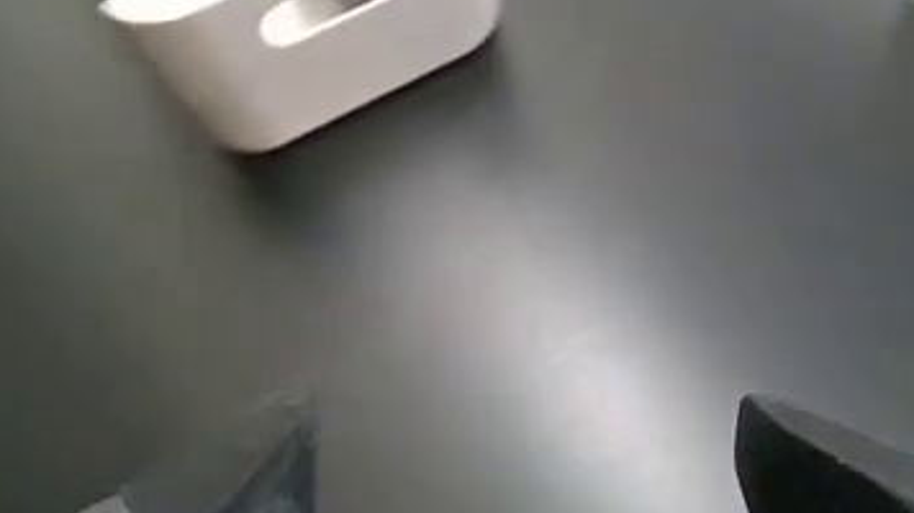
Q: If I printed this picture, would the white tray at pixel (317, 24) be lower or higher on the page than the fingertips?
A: The white tray at pixel (317, 24) is higher in the picture.
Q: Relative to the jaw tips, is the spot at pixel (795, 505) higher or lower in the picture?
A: The spot at pixel (795, 505) is lower in the picture.
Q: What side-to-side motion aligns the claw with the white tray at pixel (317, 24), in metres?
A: Probably 0.056 metres to the left.
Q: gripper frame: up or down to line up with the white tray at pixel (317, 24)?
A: It's up.
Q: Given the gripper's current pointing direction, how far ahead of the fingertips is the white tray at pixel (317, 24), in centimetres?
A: Around 18.9 centimetres to go.
